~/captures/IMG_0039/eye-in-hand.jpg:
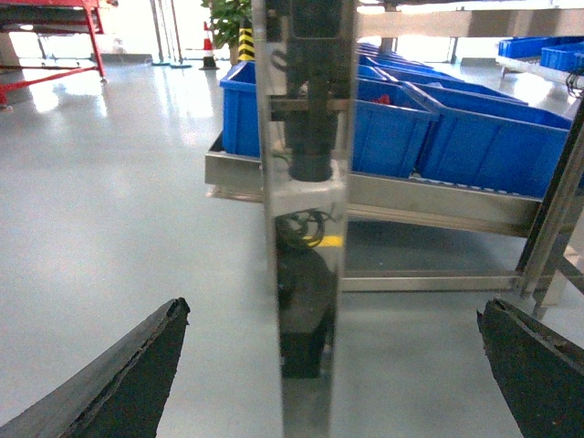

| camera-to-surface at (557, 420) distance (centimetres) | 7.5 |
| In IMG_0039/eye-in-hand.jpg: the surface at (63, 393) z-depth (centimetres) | 6.8 |
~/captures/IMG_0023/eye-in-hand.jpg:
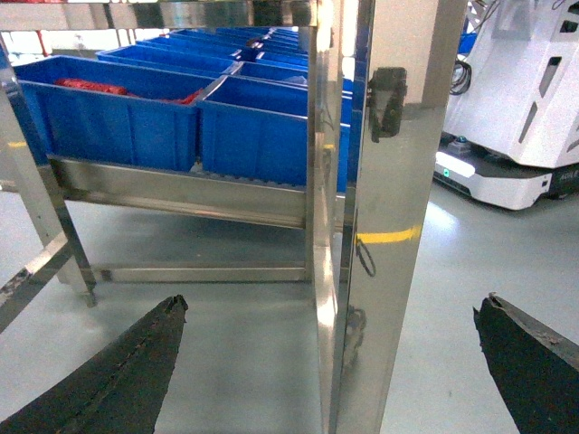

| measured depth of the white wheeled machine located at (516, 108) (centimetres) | 118.5 |
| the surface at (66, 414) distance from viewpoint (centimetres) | 6.1 |
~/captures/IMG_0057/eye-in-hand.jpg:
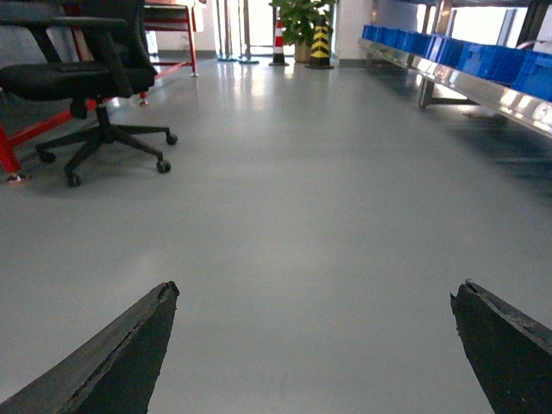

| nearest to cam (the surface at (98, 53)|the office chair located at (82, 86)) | office chair located at (82, 86) |
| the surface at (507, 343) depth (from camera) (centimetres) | 7.9 |
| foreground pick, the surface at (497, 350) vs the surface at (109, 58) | surface at (497, 350) |
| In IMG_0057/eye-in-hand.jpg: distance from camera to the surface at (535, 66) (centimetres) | 133.4 |
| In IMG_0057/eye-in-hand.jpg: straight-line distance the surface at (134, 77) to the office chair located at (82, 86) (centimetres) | 21.4 |
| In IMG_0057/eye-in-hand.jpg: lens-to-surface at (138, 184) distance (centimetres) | 146.7 |
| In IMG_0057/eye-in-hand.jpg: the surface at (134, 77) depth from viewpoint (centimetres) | 141.6 |
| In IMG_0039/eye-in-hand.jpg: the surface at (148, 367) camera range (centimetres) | 7.9 |
